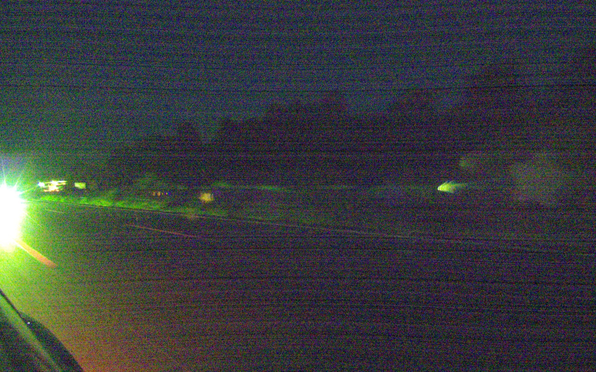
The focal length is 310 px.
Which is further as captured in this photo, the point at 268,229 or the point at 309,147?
the point at 309,147

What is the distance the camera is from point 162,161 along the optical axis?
7952 centimetres

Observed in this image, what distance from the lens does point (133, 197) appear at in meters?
28.8

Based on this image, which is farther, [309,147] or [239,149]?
[239,149]

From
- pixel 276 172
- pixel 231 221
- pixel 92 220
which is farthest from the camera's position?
pixel 276 172

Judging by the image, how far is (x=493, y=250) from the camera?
23.3ft

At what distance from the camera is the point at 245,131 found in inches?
2256

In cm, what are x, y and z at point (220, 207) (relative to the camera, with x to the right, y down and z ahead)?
(-437, 134, 1856)

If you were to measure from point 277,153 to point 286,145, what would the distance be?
1.93 metres

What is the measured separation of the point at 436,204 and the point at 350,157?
31245mm

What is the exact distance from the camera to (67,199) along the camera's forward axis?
44029 millimetres

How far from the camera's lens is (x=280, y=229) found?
11295 mm

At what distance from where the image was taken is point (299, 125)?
4572 cm

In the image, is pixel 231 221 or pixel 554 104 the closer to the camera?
pixel 231 221

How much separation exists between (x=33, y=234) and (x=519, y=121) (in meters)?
34.8

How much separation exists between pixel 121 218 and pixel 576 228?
19236 mm

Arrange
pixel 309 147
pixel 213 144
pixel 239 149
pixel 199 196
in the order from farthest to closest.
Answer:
1. pixel 213 144
2. pixel 239 149
3. pixel 309 147
4. pixel 199 196

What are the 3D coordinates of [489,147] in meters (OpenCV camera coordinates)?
(18.76, -3.47, 29.68)

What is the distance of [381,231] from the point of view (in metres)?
10.2

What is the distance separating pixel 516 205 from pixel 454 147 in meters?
24.6

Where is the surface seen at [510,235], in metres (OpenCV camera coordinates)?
(6.17, 1.39, 8.78)

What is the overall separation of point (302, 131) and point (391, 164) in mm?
15612

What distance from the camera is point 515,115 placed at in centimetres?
2914
